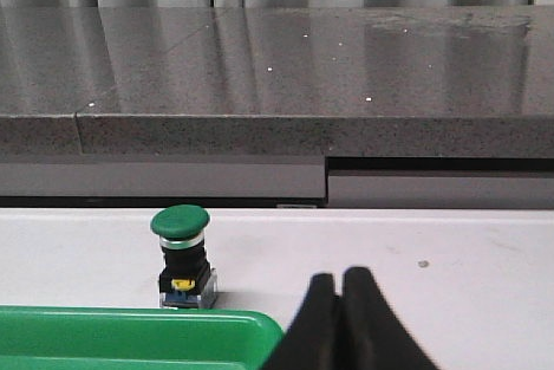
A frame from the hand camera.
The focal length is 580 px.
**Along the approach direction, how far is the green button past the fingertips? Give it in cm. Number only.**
25.1

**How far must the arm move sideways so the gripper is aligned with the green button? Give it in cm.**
10.7 left

